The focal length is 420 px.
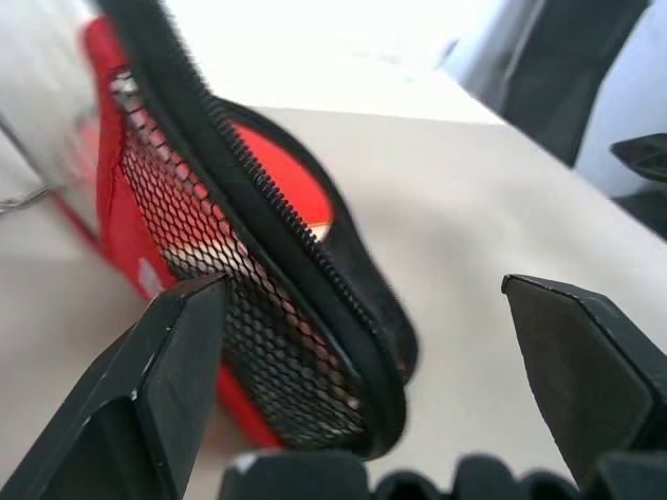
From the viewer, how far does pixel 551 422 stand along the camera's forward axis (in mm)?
83

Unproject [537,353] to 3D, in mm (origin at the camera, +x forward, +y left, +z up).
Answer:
(90, -44, -23)

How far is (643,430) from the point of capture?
0.198ft

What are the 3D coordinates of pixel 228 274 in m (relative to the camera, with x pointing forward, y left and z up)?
(0.109, 0.027, -0.006)

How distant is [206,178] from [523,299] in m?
0.079

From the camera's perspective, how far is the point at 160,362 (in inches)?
2.51

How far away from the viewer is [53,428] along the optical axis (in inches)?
2.18

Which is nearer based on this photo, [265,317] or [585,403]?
[585,403]

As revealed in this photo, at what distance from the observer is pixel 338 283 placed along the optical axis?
107mm

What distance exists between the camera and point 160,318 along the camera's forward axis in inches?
2.82

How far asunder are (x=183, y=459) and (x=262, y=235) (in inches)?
1.96

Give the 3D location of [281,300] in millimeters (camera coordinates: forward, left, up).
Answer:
(107, 13, -13)

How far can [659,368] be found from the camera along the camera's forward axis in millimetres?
62

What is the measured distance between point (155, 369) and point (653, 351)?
0.255 feet

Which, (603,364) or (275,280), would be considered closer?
(603,364)

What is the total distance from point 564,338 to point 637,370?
0.017 metres

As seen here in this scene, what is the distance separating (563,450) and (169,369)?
74 millimetres

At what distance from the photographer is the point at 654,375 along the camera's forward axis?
6.0 centimetres

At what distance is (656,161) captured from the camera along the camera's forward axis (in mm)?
216

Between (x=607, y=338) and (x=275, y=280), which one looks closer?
(x=607, y=338)

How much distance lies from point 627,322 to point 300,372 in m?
0.082
